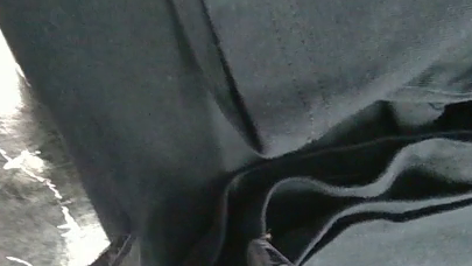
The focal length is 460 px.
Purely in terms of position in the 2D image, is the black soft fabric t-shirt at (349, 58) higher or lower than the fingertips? higher
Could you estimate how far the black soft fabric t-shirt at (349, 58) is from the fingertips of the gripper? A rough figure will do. roughly 7 cm
